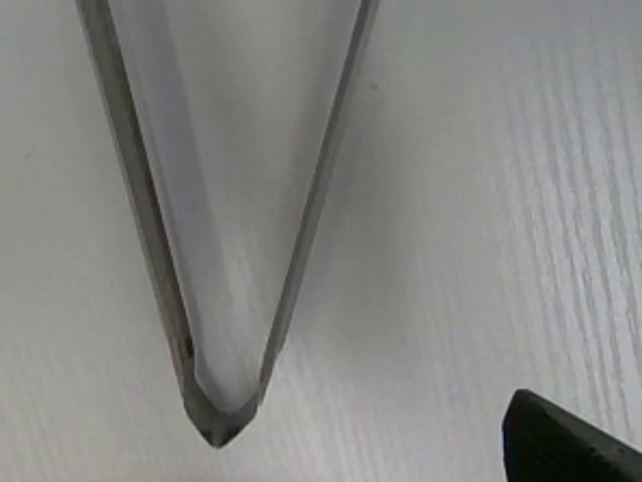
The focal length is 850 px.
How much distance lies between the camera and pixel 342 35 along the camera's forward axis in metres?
0.234

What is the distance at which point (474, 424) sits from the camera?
0.814 ft

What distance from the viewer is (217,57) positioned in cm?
23.6

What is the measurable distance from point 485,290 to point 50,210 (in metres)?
0.128

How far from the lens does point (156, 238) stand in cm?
24.5

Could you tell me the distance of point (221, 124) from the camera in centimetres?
23.9

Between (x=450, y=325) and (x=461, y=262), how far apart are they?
0.060 ft

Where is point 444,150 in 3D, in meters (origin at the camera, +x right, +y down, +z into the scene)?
(0.033, -0.024, 0.237)

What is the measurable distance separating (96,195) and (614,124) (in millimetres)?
145

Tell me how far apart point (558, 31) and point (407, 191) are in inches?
2.23

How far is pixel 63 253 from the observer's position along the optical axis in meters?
0.248

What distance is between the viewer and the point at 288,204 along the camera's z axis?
0.792 ft

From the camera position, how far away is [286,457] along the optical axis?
253mm

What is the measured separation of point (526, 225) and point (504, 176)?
0.015 m

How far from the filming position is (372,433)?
25.0cm

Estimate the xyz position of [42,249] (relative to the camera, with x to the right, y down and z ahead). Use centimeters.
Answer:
(-8.4, 0.3, 24.8)

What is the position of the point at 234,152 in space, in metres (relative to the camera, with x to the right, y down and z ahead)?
(-0.025, -0.025, 0.240)

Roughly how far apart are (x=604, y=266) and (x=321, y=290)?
0.078 m
